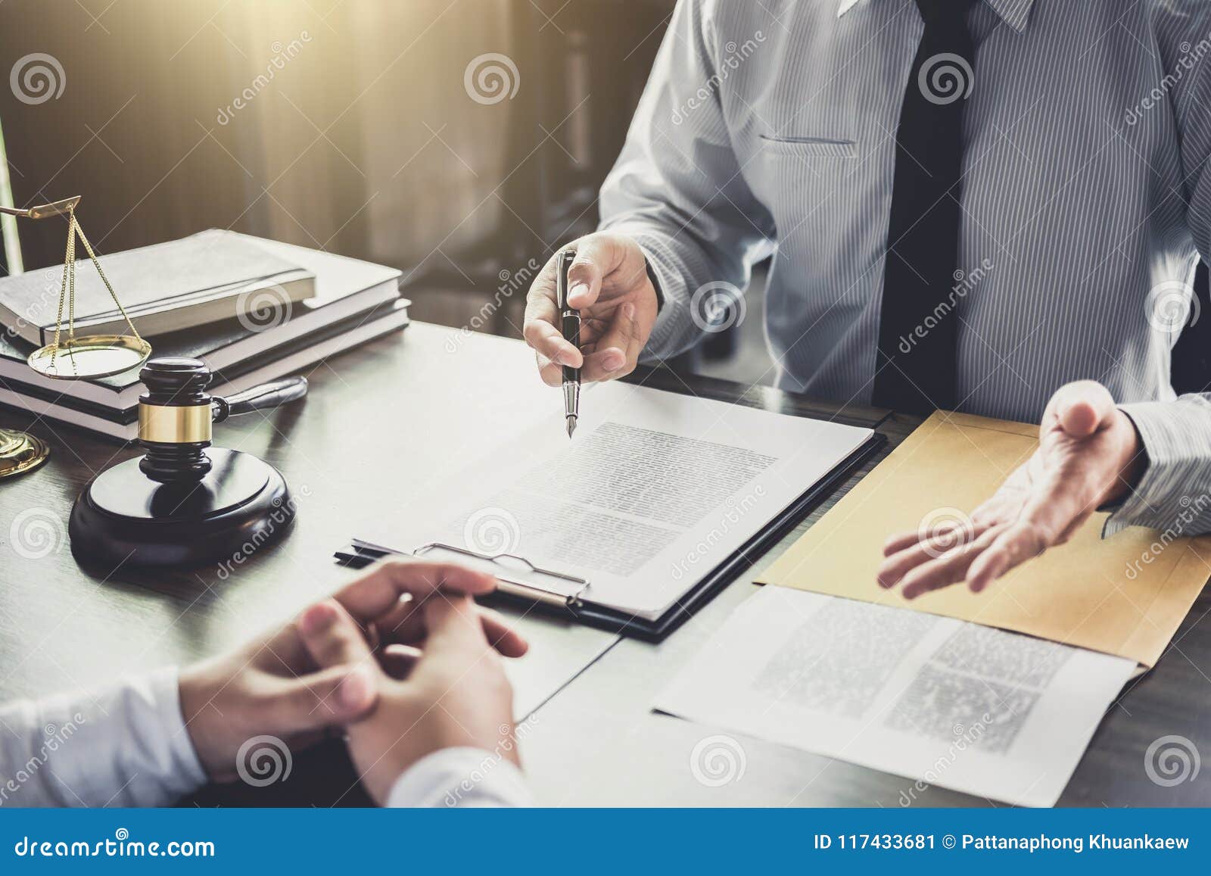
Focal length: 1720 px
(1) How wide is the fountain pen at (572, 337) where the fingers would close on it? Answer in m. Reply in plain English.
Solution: Best guess: 0.010 m.
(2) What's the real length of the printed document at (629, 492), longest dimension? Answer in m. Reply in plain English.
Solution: I'd say 0.327 m.
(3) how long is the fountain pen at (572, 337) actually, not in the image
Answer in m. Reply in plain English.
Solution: Roughly 0.129 m at its longest.
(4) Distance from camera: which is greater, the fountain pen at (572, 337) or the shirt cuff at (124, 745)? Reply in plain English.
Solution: The fountain pen, by depth.
